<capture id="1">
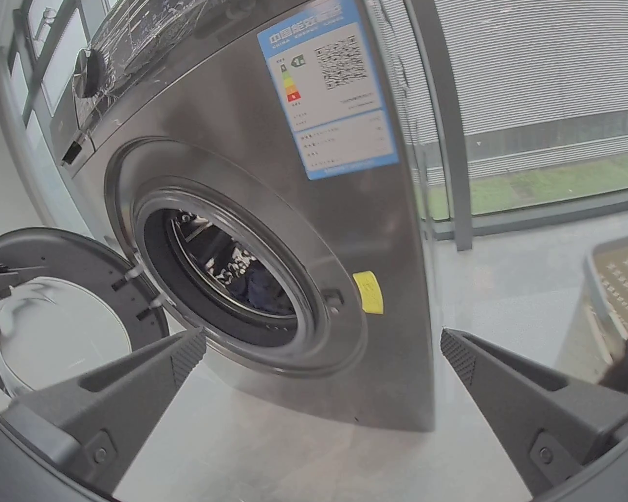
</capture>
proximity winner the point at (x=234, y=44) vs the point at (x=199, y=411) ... point at (x=234, y=44)
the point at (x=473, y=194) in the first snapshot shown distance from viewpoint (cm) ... 87.0
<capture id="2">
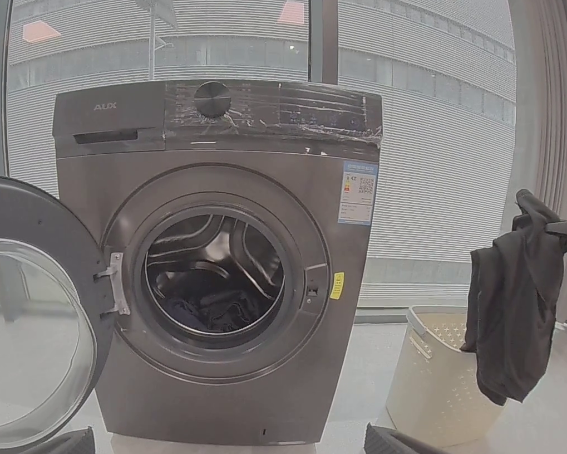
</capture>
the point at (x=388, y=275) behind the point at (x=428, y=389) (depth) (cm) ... 84.2
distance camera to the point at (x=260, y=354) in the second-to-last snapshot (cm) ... 44.4
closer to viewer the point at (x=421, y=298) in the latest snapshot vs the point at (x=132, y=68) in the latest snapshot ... point at (x=132, y=68) in the latest snapshot
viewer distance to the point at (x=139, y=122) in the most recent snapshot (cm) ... 43.8
